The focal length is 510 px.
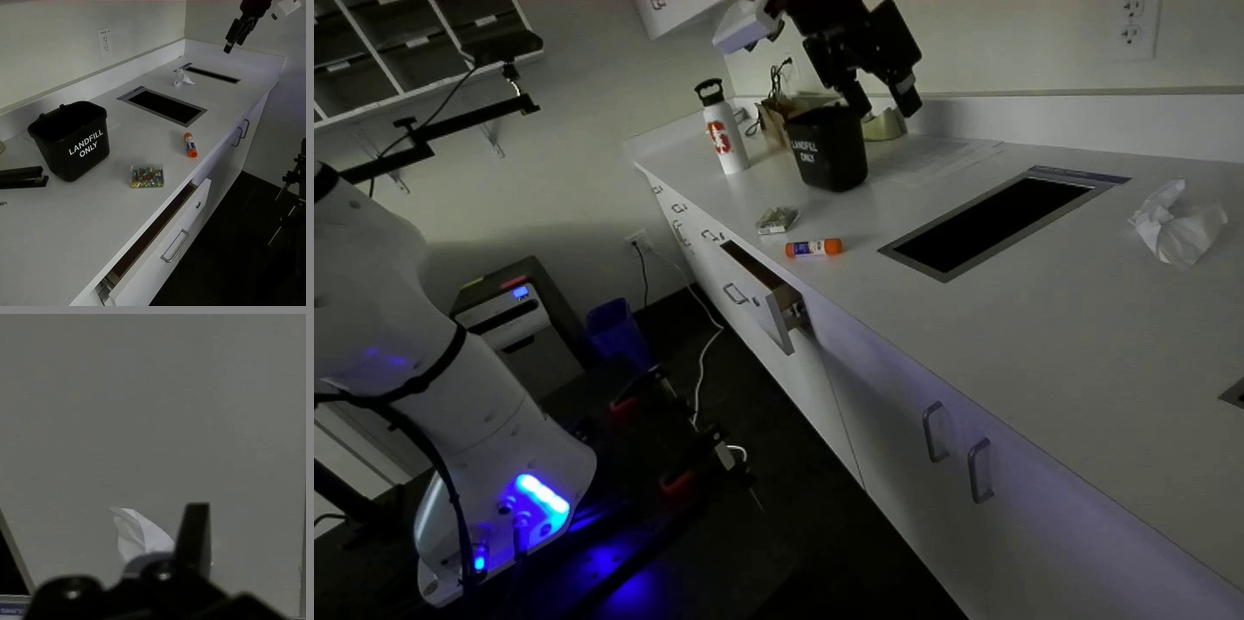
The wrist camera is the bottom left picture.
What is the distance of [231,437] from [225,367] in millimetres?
67

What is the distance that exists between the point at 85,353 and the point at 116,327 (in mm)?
37

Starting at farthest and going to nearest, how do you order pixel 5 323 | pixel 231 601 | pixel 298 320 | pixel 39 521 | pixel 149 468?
pixel 39 521, pixel 149 468, pixel 5 323, pixel 298 320, pixel 231 601

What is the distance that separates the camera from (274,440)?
1.405 feet

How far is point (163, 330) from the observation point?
38.9 cm

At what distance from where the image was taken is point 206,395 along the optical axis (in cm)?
41.5

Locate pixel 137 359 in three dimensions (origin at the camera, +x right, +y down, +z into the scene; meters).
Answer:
(-0.011, -0.085, 0.408)

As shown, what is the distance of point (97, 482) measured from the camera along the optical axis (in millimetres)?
501

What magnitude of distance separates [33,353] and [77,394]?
4.6 centimetres

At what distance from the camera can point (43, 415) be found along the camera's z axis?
1.521 ft

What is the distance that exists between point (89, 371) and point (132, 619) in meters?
0.33

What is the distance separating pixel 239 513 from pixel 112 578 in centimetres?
18.0

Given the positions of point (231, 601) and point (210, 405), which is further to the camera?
point (210, 405)

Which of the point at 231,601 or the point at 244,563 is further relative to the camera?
the point at 244,563

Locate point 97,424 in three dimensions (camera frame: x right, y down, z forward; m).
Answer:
(-0.046, -0.037, 0.457)

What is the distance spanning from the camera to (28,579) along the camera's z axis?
0.61 meters

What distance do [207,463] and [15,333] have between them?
0.614ft

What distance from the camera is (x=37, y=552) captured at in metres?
0.58

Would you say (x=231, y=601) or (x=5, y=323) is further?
(x=5, y=323)

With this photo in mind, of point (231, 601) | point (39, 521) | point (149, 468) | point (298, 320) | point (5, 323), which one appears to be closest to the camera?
point (231, 601)

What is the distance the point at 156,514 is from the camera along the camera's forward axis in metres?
0.51

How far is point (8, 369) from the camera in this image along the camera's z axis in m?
0.44

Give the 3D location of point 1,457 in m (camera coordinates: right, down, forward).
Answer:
(-0.136, -0.009, 0.504)
